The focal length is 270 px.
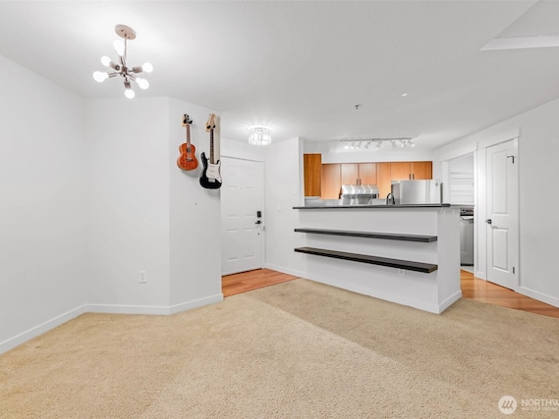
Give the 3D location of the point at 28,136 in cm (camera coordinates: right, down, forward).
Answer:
(-224, -65, 232)

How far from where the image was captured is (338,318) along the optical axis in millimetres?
2777

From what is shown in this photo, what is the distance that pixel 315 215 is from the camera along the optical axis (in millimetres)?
4232

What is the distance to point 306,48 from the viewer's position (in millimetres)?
2050

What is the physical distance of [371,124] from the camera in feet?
13.1

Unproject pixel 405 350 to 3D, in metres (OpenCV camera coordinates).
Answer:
(1.00, 1.13, 2.13)

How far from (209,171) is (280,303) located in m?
1.79

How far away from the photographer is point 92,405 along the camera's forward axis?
153cm

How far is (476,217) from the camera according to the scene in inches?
172

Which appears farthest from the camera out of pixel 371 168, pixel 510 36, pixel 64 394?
pixel 371 168

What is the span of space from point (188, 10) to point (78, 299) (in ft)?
9.81

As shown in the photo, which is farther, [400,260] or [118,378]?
[400,260]

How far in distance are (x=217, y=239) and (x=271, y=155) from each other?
2266mm

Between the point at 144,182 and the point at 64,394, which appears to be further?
the point at 144,182

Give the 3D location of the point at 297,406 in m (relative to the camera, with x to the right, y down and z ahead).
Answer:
(0.10, 1.14, 1.53)

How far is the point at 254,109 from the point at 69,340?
3.02 meters

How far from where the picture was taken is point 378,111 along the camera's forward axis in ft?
11.4

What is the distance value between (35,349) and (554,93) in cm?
566

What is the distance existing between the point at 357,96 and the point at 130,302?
11.2 ft

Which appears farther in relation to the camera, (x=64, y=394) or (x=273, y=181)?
(x=273, y=181)

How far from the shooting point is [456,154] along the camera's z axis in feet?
16.2

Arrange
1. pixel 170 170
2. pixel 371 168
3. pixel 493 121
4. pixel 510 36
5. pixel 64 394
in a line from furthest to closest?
pixel 371 168 > pixel 493 121 > pixel 170 170 > pixel 510 36 > pixel 64 394

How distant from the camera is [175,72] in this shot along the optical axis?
236cm
